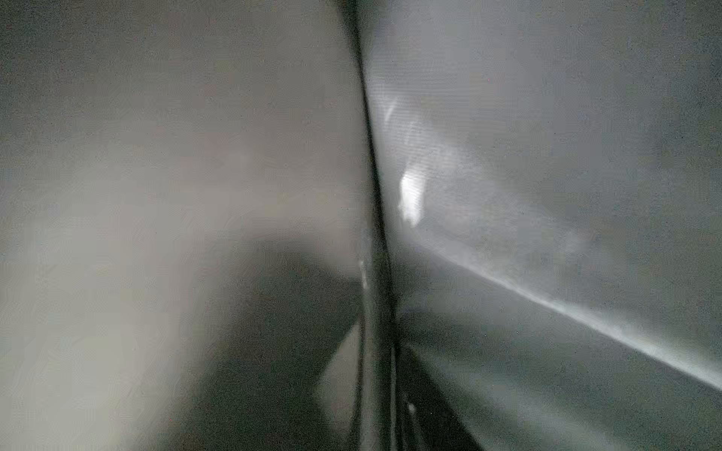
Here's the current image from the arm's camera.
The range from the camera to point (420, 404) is 2.6 in.
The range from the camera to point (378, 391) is 3.0 in.
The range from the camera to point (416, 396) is 2.7 in.
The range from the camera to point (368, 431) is 2.6 in.
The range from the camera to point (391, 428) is 2.5 in.
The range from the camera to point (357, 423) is 2.5 in.
